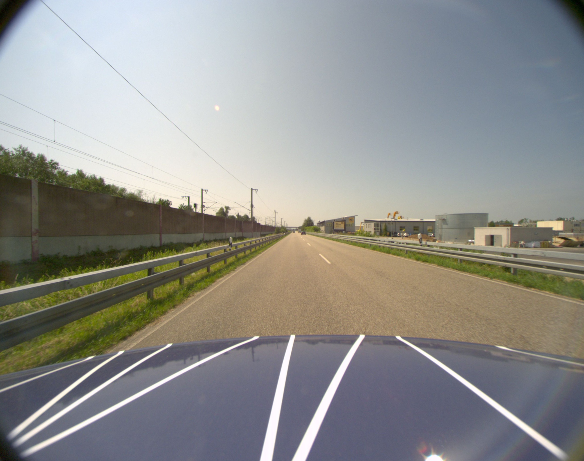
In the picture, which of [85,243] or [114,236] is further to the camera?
[114,236]

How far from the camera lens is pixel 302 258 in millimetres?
11957

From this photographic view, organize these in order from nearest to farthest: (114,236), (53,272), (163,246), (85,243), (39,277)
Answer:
(39,277)
(53,272)
(85,243)
(114,236)
(163,246)

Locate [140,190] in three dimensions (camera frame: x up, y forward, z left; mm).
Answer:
(14288, 69759, 51828)

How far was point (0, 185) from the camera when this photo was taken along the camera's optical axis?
710cm

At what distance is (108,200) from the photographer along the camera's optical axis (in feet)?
36.8

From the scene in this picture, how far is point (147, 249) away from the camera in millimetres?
14140

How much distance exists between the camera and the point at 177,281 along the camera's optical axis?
539 centimetres

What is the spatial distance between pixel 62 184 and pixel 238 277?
56849mm

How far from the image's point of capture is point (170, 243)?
16.8 metres

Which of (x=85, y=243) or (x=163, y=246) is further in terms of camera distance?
(x=163, y=246)

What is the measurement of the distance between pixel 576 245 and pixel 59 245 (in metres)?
77.0

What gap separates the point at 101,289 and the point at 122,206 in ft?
36.9

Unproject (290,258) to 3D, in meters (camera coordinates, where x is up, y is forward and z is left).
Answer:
(-1.55, 12.14, 0.18)

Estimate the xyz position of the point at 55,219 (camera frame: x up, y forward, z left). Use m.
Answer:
(0.58, 8.76, 10.14)

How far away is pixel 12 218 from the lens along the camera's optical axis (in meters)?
7.42

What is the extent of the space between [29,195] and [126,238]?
4.84 metres

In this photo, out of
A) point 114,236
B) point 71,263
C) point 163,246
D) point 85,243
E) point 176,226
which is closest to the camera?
point 71,263

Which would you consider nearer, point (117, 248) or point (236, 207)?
point (117, 248)

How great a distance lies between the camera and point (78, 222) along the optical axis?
9.70 m

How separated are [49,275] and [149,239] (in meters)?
6.79

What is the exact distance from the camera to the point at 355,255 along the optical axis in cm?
1325

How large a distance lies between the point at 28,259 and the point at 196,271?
23.6 ft
